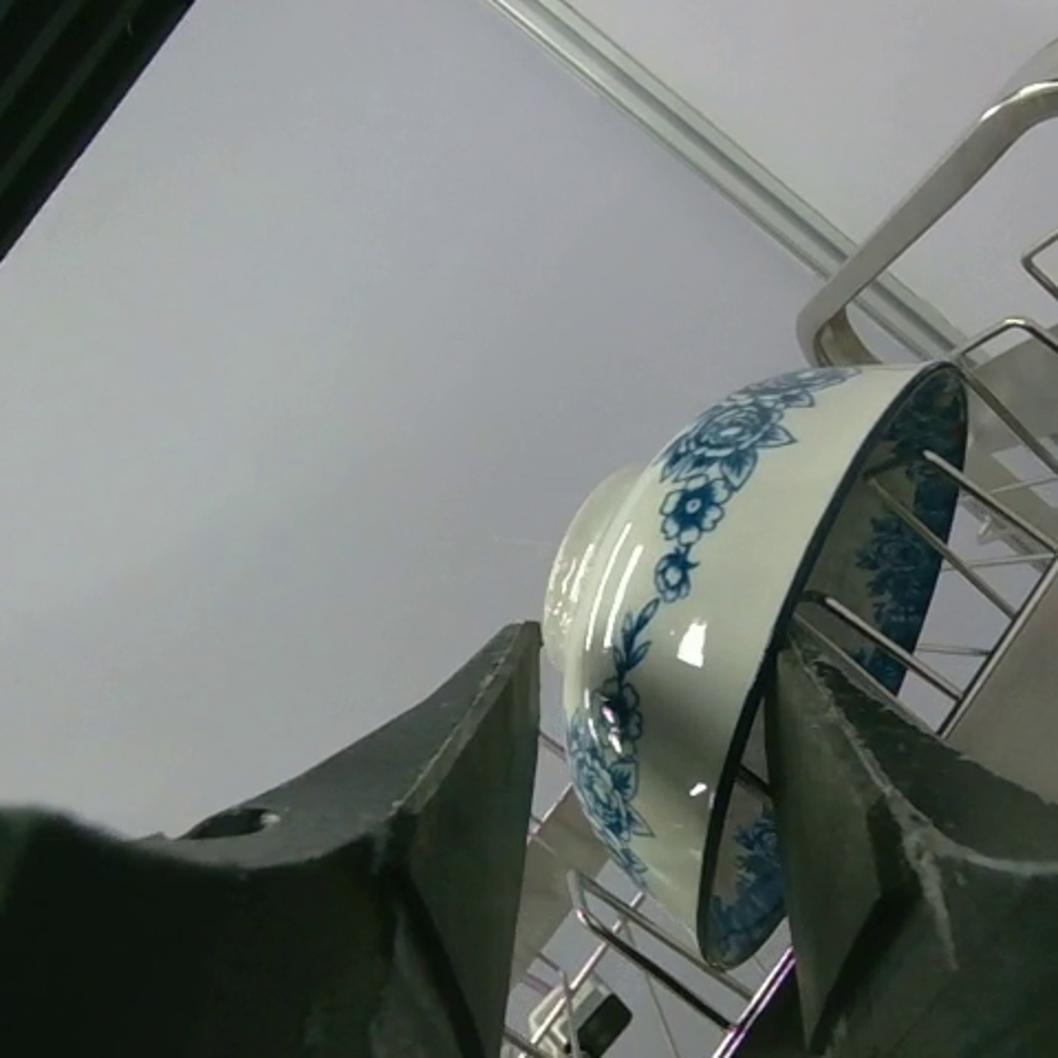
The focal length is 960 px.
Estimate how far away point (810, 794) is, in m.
0.091
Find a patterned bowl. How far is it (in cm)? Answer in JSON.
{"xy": [732, 527], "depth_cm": 13.8}
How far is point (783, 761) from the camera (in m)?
0.110
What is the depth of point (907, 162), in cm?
55.9
